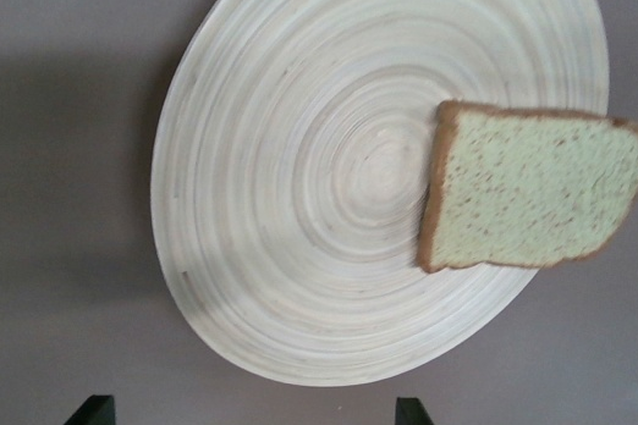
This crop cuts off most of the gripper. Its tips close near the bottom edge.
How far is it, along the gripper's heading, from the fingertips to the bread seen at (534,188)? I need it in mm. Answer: about 151 millimetres
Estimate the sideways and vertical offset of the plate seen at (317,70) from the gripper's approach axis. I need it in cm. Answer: right: 2.6 centimetres and up: 13.8 centimetres
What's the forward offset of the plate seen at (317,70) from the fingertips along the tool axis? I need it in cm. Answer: about 9.9 centimetres
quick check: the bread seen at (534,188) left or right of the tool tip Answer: right
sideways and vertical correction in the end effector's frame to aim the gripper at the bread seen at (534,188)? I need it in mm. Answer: right: 172 millimetres and up: 75 millimetres
